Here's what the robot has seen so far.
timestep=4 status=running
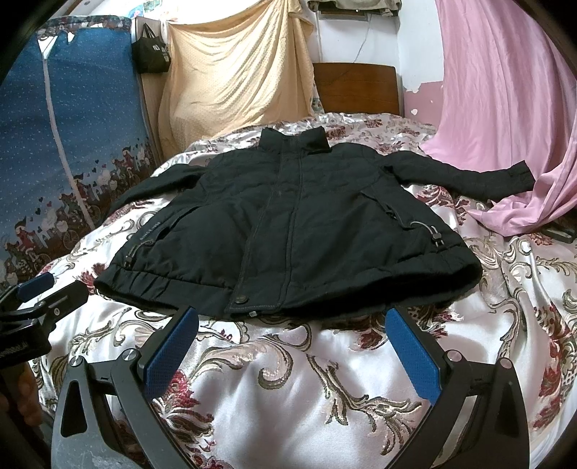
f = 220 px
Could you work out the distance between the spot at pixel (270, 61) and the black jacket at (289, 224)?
1571 millimetres
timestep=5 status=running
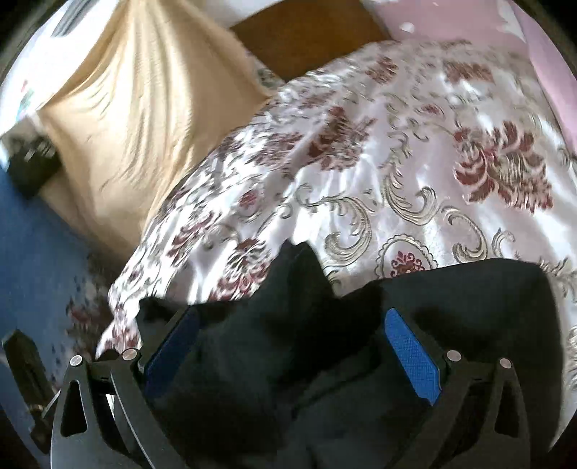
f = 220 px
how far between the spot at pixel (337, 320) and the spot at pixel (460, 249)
130 millimetres
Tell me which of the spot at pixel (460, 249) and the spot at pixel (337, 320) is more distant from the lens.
The spot at pixel (460, 249)
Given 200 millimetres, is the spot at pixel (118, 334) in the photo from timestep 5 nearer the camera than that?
Nope
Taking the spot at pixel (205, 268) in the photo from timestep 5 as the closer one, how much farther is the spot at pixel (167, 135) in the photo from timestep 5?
405 millimetres
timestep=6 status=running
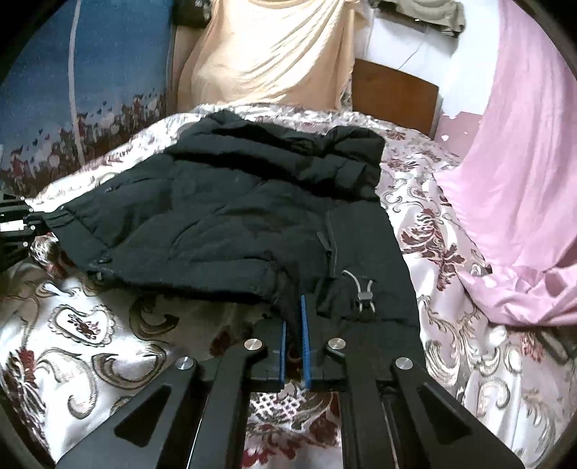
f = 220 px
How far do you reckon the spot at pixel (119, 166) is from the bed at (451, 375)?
652 millimetres
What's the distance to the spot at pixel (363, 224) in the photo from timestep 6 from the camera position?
307 millimetres
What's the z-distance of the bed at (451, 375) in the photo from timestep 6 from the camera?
129 millimetres
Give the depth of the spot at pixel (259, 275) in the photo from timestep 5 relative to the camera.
261 millimetres
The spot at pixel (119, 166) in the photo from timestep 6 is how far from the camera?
372 millimetres
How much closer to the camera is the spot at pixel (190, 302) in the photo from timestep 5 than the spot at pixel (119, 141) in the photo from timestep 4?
558 millimetres
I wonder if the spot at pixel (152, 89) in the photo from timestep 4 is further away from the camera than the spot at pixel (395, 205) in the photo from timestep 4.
Yep
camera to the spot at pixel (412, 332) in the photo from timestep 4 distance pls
81 millimetres
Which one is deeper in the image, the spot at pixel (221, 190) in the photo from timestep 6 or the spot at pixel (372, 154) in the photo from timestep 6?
The spot at pixel (372, 154) in the photo from timestep 6
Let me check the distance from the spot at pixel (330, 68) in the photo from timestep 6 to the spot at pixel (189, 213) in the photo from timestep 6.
1631 millimetres
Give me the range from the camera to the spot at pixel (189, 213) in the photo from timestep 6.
267 millimetres
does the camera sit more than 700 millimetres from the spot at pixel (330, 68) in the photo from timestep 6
Yep
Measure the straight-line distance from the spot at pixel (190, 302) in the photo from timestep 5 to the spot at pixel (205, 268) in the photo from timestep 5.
59 millimetres
